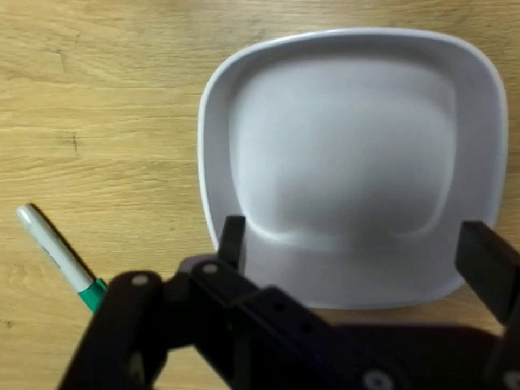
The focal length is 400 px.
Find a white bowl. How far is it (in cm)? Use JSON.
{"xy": [348, 135], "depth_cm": 28.9}
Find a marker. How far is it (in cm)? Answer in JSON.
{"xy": [54, 249], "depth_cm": 33.7}
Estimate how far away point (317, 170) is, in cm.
30.2
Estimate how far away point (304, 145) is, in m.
0.295
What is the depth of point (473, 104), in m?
0.247
